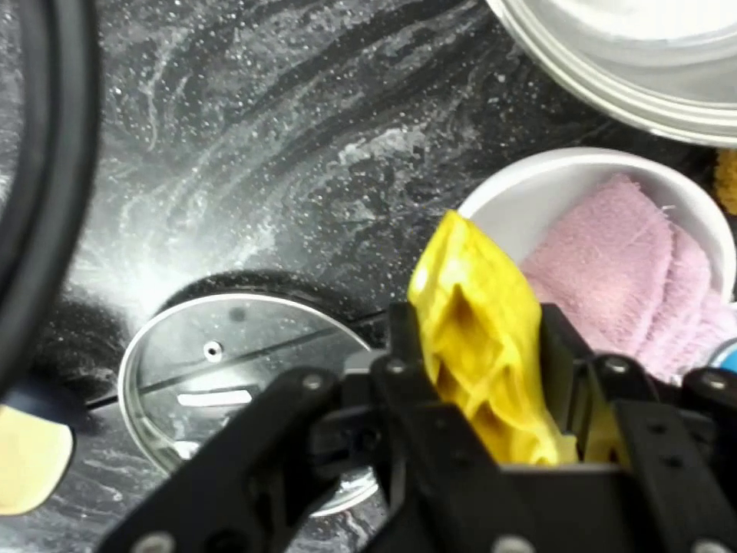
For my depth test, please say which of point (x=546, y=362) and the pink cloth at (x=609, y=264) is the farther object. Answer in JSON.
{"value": "pink cloth at (x=609, y=264)"}
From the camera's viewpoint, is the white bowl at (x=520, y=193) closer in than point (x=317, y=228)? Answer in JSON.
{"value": true}
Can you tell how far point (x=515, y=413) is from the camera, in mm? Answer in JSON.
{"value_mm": 156}
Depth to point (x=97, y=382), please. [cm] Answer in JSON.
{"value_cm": 34.3}
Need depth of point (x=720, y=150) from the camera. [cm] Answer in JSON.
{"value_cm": 23.3}
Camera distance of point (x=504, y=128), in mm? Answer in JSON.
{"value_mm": 248}
